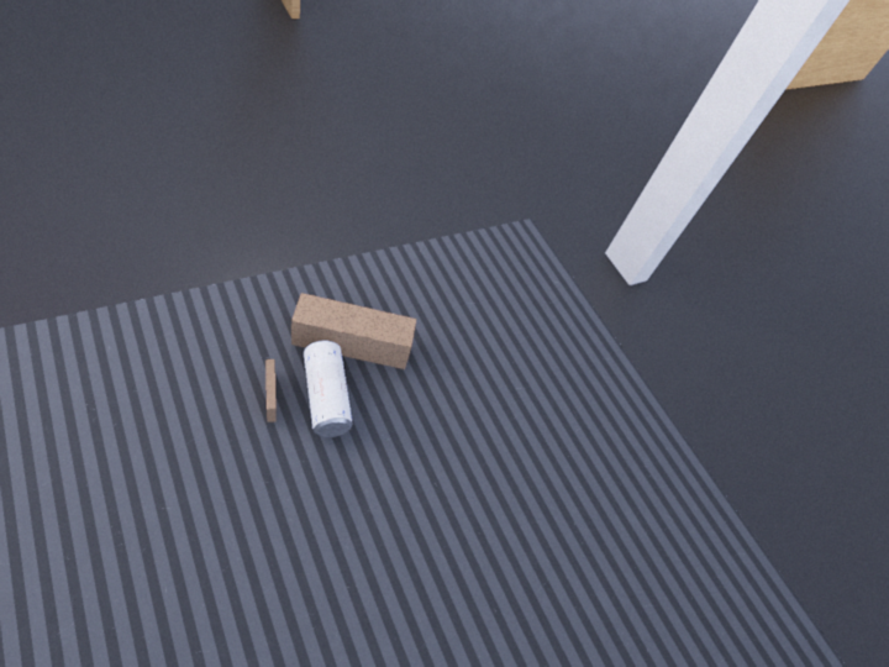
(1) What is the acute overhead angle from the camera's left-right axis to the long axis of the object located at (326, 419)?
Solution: 77 deg
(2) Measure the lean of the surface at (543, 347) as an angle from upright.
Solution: 90 deg
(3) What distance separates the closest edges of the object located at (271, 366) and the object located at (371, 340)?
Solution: 5.6cm
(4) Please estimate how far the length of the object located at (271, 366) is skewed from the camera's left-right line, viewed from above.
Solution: 80 deg
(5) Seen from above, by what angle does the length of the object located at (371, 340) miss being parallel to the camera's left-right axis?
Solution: 7 deg
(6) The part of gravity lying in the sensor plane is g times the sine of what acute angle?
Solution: 38 deg
